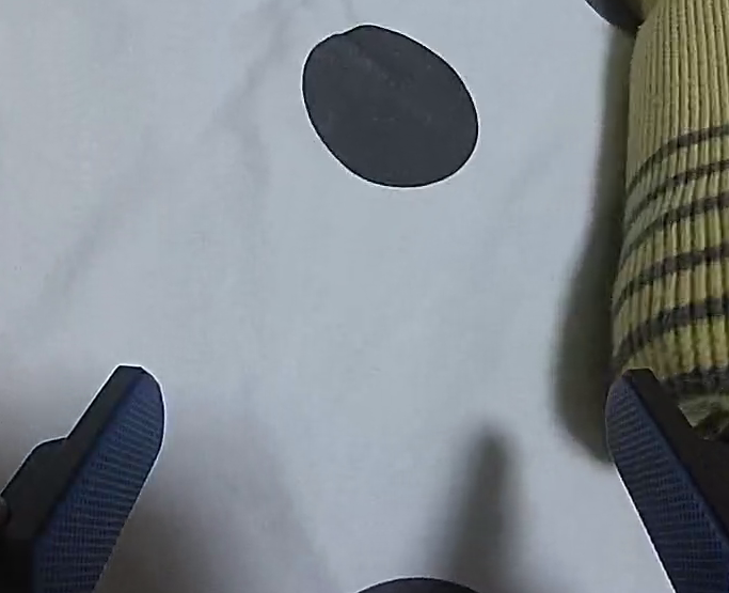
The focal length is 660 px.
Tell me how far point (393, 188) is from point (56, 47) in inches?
4.37

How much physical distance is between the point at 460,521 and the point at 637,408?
0.205 feet

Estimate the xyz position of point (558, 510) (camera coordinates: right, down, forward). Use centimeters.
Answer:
(5.0, 5.8, 16.3)

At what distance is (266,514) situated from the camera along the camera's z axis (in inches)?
5.60

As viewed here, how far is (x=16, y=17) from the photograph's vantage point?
170 millimetres

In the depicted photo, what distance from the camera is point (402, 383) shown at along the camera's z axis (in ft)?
0.54

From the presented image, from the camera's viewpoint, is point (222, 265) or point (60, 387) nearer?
point (60, 387)

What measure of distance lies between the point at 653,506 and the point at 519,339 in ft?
0.28

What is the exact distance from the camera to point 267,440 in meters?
0.15

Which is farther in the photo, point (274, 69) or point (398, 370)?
point (274, 69)

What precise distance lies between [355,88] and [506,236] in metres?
0.07

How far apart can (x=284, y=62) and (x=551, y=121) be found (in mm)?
98

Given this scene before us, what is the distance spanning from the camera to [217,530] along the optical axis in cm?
13.7

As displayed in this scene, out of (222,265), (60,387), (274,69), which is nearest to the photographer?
(60,387)

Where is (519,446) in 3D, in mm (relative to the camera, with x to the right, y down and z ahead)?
(40, 40, 168)

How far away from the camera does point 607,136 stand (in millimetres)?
231

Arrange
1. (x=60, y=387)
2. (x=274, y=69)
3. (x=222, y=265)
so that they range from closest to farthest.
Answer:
(x=60, y=387), (x=222, y=265), (x=274, y=69)

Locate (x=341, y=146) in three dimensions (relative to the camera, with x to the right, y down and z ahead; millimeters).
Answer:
(-7, -44, 190)

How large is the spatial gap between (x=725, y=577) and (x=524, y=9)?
0.782 ft

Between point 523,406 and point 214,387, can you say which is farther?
point 523,406

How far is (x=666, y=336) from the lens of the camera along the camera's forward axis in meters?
0.15

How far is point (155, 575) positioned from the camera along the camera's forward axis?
129 millimetres

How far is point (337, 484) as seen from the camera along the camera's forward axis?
15.0 cm
